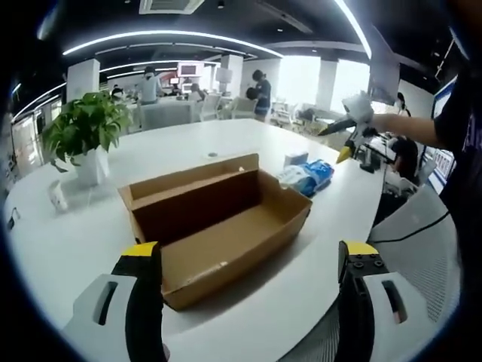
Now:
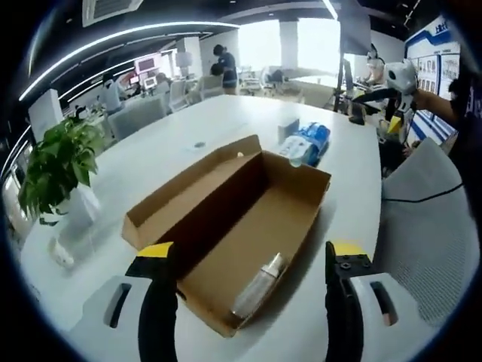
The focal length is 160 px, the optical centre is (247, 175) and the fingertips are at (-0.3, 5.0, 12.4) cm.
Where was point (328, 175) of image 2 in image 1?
[310, 201]
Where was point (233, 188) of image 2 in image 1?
[223, 191]
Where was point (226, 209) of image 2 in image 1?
[211, 207]
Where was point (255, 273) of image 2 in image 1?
[212, 266]
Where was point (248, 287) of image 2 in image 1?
[201, 275]
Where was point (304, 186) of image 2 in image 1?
[287, 208]
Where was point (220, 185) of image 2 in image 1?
[210, 184]
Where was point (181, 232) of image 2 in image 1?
[164, 212]
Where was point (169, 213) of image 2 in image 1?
[163, 197]
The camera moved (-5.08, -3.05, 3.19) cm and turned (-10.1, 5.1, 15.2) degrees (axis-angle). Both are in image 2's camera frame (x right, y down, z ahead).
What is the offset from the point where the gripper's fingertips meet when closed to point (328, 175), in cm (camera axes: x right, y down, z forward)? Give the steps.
Match in image 1: (310, 201)
Lens distortion: too large to triangulate
Depth by eye ~ 25.9 cm
Right of the camera ~ 14.4 cm
Down from the camera ~ 0.0 cm
Offset = (right, down, depth) - fingertips = (14.4, 0.0, 25.9) - (-0.3, 5.0, 12.4) = (14.7, -5.0, 13.5) cm
Between the fingers? no
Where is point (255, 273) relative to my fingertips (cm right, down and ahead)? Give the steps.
Match in image 1: (212, 266)
Lens distortion: noticeable, but triangulation still works here
Without the rotation = (212, 266) rotated by (10.1, -5.1, -15.2) degrees = (221, 240)
Shift in x = 221 - 255 = -34 px
Pixels from centre = 221 - 247 = -26 px
Depth = (focal length * move right - pixels from centre * move ahead) / shift = (160 * (-5.08) - (-26) * 3.19) / (-34) = (-812.8 - (-82.94)) / (-34) = -729.86 / (-34) = 21.5 cm
Right of the camera ~ 1.1 cm
Down from the camera ~ 15.4 cm
Offset = (right, down, depth) - fingertips = (1.1, 15.4, 21.5) - (-0.3, 5.0, 12.4) = (1.4, 10.4, 9.1) cm
Between the fingers? no
